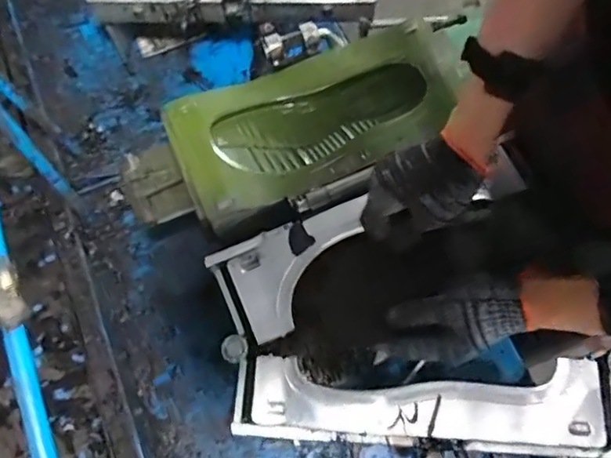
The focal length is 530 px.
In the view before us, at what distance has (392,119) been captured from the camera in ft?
2.118

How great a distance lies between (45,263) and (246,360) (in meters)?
1.256

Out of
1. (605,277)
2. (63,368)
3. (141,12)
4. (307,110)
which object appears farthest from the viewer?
(63,368)

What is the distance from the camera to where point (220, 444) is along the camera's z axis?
68.7cm

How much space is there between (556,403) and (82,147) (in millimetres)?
739

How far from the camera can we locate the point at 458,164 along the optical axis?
49.6cm

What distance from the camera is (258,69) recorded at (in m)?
0.882

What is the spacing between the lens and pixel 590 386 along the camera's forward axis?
0.545m

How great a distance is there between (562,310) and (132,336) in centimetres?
54.1

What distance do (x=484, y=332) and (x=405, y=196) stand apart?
14.7cm

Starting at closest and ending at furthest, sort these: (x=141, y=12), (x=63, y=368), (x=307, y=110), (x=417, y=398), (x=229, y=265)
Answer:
(x=417, y=398) < (x=229, y=265) < (x=307, y=110) < (x=141, y=12) < (x=63, y=368)

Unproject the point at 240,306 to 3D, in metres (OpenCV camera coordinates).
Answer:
(-0.072, 0.086, 0.583)

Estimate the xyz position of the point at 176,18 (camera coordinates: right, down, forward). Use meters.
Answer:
(-0.184, -0.301, 0.753)

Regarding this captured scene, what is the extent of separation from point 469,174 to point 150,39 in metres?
0.636

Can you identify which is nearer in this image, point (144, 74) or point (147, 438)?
point (147, 438)

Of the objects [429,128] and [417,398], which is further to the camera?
[429,128]

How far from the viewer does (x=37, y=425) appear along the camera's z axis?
0.363 metres

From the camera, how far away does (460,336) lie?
19.52 inches

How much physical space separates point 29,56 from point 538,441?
0.946m

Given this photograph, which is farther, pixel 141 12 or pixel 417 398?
pixel 141 12

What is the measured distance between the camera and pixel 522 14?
1.381 feet

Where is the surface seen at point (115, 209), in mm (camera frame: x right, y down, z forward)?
(-286, -30, 791)

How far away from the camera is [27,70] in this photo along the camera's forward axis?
2.923 feet
